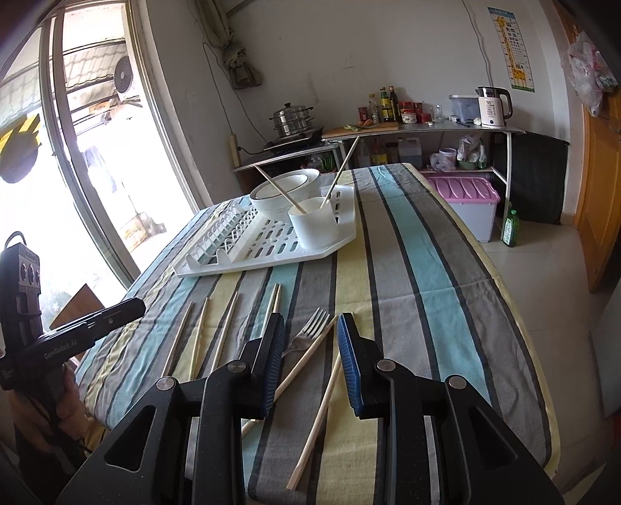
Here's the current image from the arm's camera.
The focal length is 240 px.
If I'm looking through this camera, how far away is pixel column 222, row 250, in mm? Approx. 405 millimeters.
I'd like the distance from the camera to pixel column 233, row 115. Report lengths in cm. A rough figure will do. Approx. 141 centimeters.
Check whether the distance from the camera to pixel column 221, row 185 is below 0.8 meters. No.
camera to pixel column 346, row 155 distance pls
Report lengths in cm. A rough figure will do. Approx. 126 centimeters.
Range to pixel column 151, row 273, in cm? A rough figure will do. Approx. 52 centimeters.
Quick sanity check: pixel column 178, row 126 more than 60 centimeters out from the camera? Yes.
